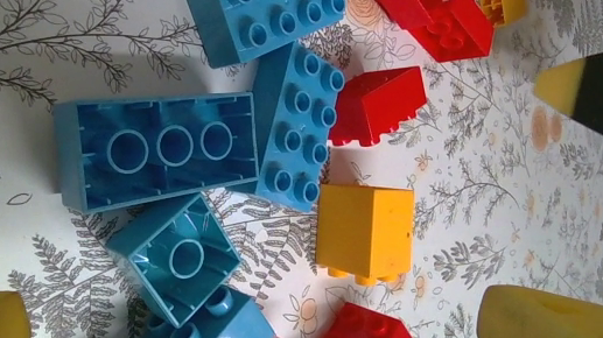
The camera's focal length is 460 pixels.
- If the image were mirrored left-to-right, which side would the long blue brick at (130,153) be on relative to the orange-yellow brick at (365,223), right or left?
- right
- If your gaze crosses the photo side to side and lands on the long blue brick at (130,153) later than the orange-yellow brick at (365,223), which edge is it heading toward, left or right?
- left
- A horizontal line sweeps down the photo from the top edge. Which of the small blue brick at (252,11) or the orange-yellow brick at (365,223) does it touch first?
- the small blue brick
